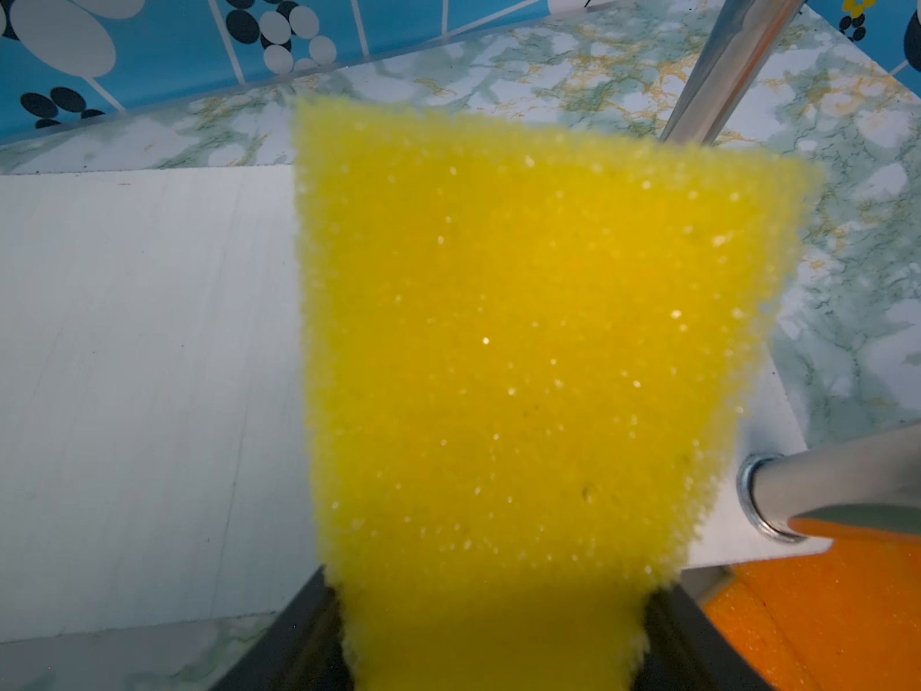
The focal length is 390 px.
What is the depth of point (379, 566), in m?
0.07
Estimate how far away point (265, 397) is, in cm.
16.4
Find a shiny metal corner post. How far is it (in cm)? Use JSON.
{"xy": [720, 80], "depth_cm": 16.7}
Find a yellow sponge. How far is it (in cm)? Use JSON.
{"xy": [540, 277], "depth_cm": 5.4}
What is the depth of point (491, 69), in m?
0.36
